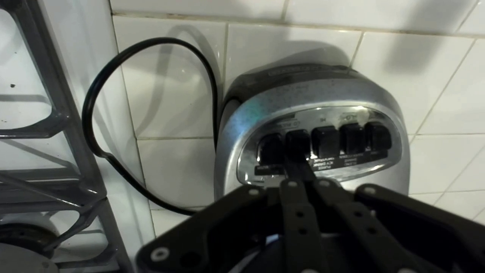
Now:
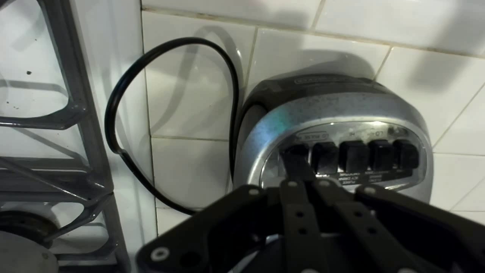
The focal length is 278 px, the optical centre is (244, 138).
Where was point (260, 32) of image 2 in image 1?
[231, 27]
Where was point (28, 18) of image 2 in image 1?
[7, 32]
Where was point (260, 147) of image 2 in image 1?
[234, 139]
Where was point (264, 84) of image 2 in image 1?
[240, 79]
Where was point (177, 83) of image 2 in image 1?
[156, 85]
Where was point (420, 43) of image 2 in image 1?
[392, 26]
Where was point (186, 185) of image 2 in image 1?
[178, 185]
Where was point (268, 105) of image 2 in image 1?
[241, 98]
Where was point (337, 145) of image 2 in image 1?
[309, 132]
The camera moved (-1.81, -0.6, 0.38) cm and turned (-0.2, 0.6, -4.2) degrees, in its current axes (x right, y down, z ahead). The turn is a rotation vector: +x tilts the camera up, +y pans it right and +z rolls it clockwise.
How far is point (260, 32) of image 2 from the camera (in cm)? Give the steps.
In image 1: (231, 27)
Lens distortion: small
With the camera's turn undone = (231, 27) rotated by (0.2, -0.6, 4.2) degrees = (236, 25)
Shift in x = 236 - 260 = -24 px
Pixels from centre = 236 - 244 = -8 px
Depth = (focal length × move right - pixels from centre × move ahead) / shift = (278 × (-1.81) - (-8) × 0.38) / (-24) = (-503.18 - (-3.04)) / (-24) = -500.14 / (-24) = 20.8 cm
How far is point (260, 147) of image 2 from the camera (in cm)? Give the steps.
In image 1: (234, 139)
Lens distortion: small
With the camera's turn undone = (234, 139) rotated by (0.2, -0.6, 4.2) degrees = (231, 137)
Shift in x = 231 - 260 = -29 px
Pixels from centre = 231 - 244 = -13 px
Depth = (focal length × move right - pixels from centre × move ahead) / shift = (278 × (-1.81) - (-13) × 0.38) / (-29) = (-503.18 - (-4.94)) / (-29) = -498.24 / (-29) = 17.2 cm
